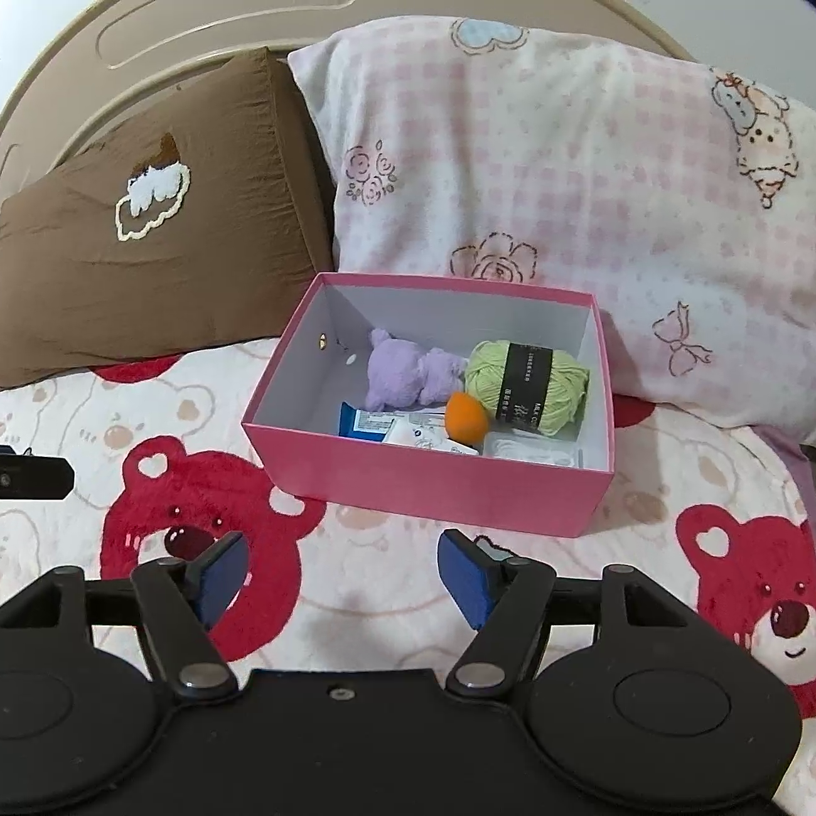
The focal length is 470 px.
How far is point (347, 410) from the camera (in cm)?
46.2
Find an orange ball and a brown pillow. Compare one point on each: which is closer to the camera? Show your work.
Orange ball: pixel (465, 417), depth ~ 41.0 cm
Brown pillow: pixel (142, 238), depth ~ 52.9 cm
Compare the depths: 41.0 < 52.9
Closer to the camera: orange ball
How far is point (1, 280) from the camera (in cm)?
61.8
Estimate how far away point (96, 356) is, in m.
0.60
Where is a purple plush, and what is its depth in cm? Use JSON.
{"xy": [409, 376], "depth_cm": 46.2}
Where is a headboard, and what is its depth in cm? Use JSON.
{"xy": [142, 56], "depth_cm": 45.2}
